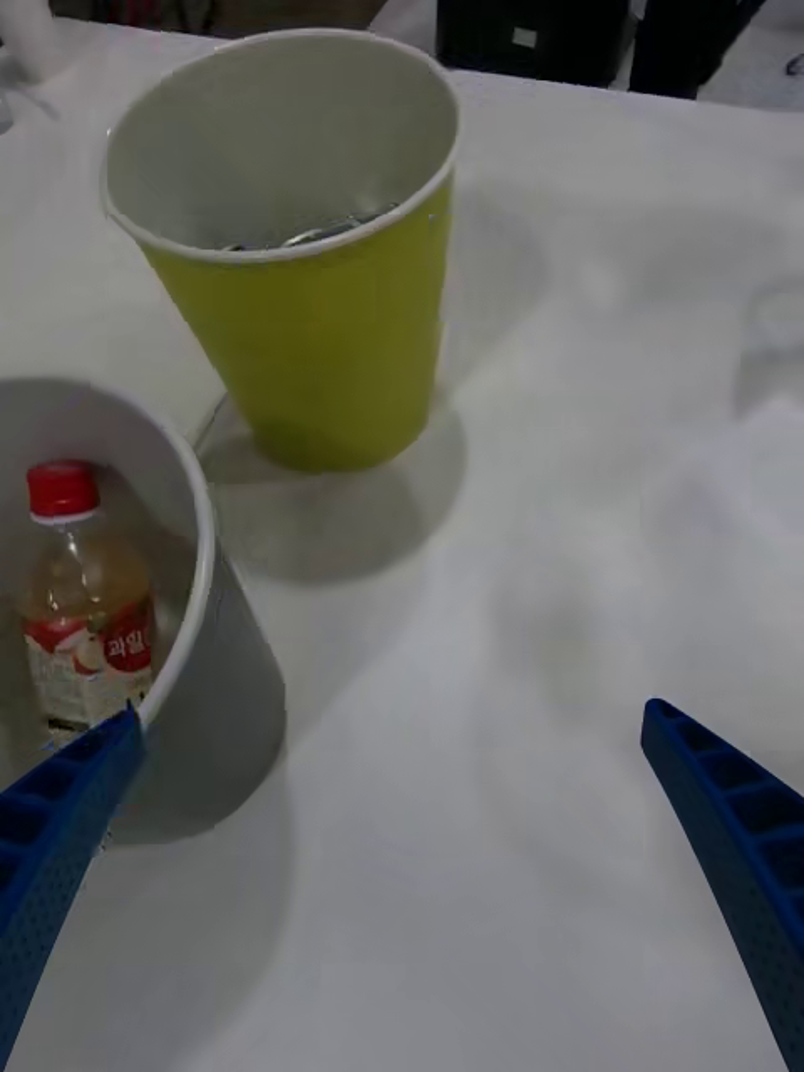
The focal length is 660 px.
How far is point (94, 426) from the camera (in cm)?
30.9
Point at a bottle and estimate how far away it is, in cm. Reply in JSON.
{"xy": [81, 603], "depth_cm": 33.8}
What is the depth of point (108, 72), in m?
0.836
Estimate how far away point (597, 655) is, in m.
0.441
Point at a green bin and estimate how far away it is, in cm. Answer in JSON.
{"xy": [312, 320], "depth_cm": 36.4}
